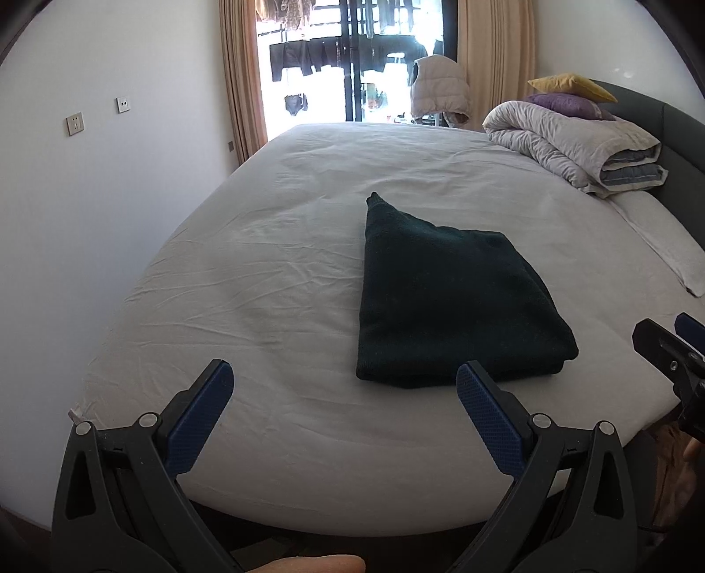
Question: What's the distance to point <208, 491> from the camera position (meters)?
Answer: 0.162

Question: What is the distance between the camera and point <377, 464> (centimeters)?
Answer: 19.3

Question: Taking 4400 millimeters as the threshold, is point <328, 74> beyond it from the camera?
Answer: no

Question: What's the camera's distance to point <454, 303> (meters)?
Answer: 0.303

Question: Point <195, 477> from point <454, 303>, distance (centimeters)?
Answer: 33.1

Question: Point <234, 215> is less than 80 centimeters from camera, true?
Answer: yes

